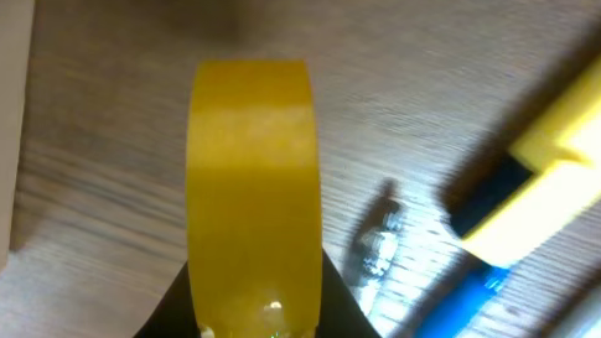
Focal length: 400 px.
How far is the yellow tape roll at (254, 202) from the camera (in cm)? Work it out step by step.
Physical size ≈ 2.2 cm
Edges: (186, 200), (319, 197)
Apparent size = √((319 - 186)² + (200 - 197)²) = 133 px
Depth = focal length · physical size / apparent size = 400 · 2.2 / 133 = 6.6 cm
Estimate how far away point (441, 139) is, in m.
0.135
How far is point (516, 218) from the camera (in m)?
0.124
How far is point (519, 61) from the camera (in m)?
0.122
